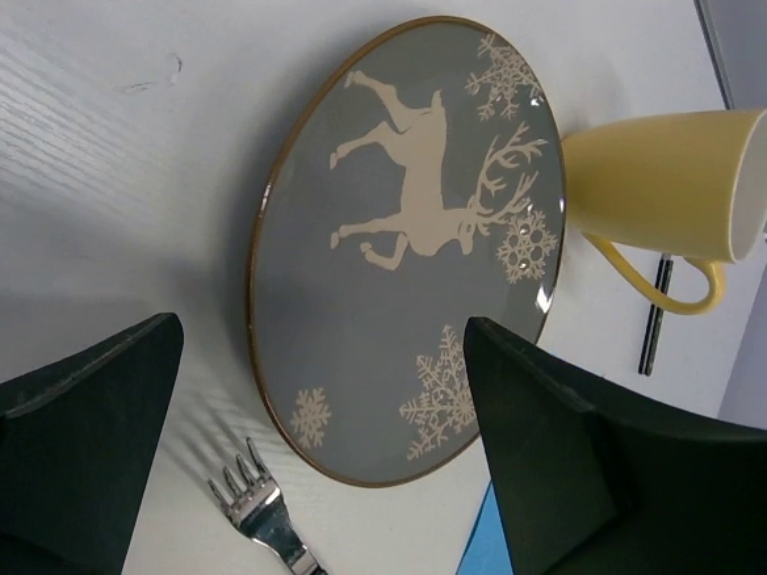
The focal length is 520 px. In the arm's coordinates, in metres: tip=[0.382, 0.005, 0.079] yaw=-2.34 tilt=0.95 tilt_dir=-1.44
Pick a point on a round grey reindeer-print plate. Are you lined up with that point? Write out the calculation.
Round grey reindeer-print plate: at (413, 217)
Spot straight below the gripper: (252, 300)
Offset right in the image ≈ 0.094 m
Offset up in the image ≈ 0.023 m
Image right, in the arm's axes = (cos(yaw), sin(yaw)) = (cos(-2.34), sin(-2.34)) = (-0.696, -0.718)
Image up, in the arm's axes = (-sin(yaw), cos(yaw)) = (0.718, -0.696)
Move = offset right * image right + offset up * image up = 0.094 * (-0.696, -0.718) + 0.023 * (0.718, -0.696) = (-0.049, -0.083) m
Goal = tip + move = (0.382, 0.005) + (-0.049, -0.083) = (0.333, -0.078) m
Length of the move = sqrt((-0.049)^2 + (-0.083)^2) = 0.096 m
Lined up (within 0.02 m)? 0.096 >= 0.02, so no
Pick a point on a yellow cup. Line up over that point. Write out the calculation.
Yellow cup: at (669, 184)
Spot straight below the gripper: (252, 300)
Offset right in the image ≈ 0.211 m
Offset up in the image ≈ 0.037 m
Image right, in the arm's axes = (cos(yaw), sin(yaw)) = (cos(-2.34), sin(-2.34)) = (-0.696, -0.718)
Image up, in the arm's axes = (-sin(yaw), cos(yaw)) = (0.718, -0.696)
Move = offset right * image right + offset up * image up = 0.211 * (-0.696, -0.718) + 0.037 * (0.718, -0.696) = (-0.120, -0.177) m
Goal = tip + move = (0.382, 0.005) + (-0.120, -0.177) = (0.262, -0.172) m
Length of the move = sqrt((-0.120)^2 + (-0.177)^2) = 0.214 m
Lined up already (within 0.02 m)? 0.214 >= 0.02, so no
